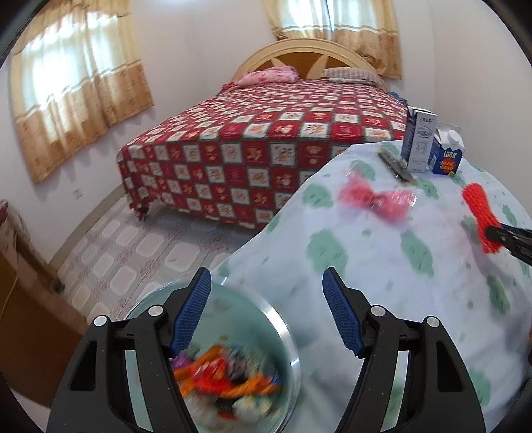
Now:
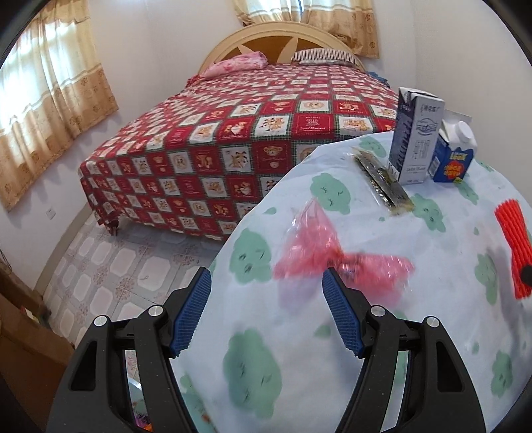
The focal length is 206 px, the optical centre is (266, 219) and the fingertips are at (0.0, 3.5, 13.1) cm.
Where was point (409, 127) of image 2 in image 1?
[412, 132]
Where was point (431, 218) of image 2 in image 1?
[428, 190]
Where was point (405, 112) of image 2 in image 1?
[411, 122]
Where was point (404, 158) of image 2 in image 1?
[410, 152]
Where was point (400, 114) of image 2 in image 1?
[408, 124]
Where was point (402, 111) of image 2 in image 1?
[409, 121]
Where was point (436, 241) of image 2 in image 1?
[431, 203]
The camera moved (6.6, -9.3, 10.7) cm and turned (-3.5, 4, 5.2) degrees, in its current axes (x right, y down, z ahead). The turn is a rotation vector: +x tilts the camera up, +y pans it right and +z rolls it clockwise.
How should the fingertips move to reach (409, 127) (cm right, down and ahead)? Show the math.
Same point in image 1: (412, 132)
Lens distortion: too large to triangulate
Depth ≈ 18.1 cm
Right of the camera ≈ 16.8 cm
Down from the camera ≈ -10.8 cm
Offset = (right, down, depth) - fingertips = (16.8, -10.8, 18.1) - (0.0, 3.5, 13.1) = (16.8, -14.3, 5.0) cm
Between the fingers? no
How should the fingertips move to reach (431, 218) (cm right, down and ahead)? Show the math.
Same point in image 1: (428, 190)
Lens distortion: too large to triangulate
Depth ≈ 18.8 cm
Right of the camera ≈ 19.8 cm
Down from the camera ≈ 0.0 cm
Offset = (right, down, depth) - fingertips = (19.8, 0.0, 18.8) - (0.0, 3.5, 13.1) = (19.8, -3.5, 5.7) cm
Between the fingers? no
